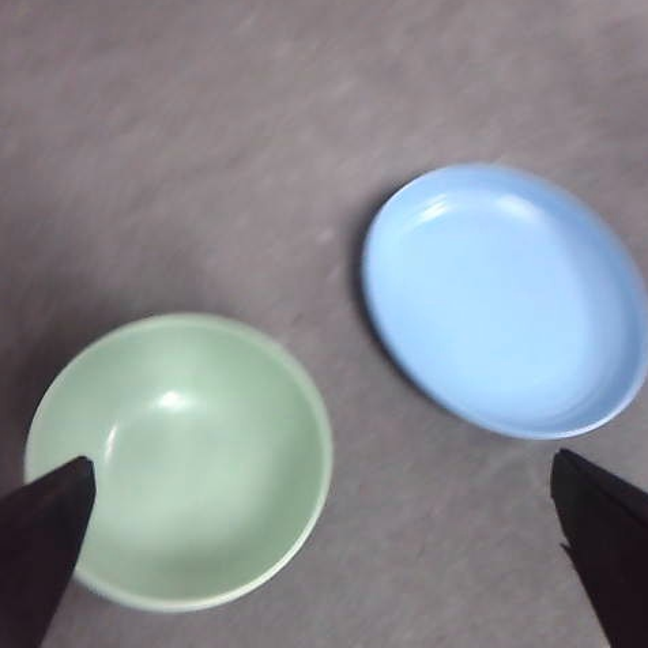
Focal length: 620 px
Poking the blue plate at <508, 300> so it moves away from the image's vertical centre line: right or left side?
Left
If this photo were printed on thin paper and viewed from the printed side, on which side would the green bowl at <199, 422> be: right or left?
Left
